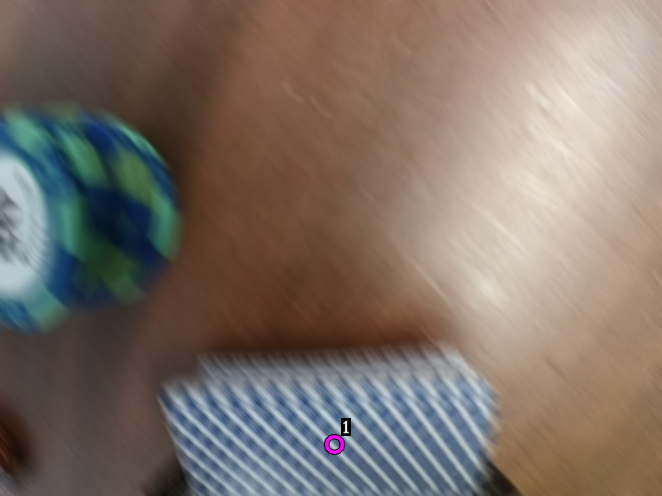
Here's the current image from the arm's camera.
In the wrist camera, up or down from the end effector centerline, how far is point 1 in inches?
In the gripper's frame, point 1's up/down displacement from the approach line is 1.2 inches up.
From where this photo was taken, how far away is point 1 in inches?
In this image, the depth of point 1 is roughly 2.6 inches.
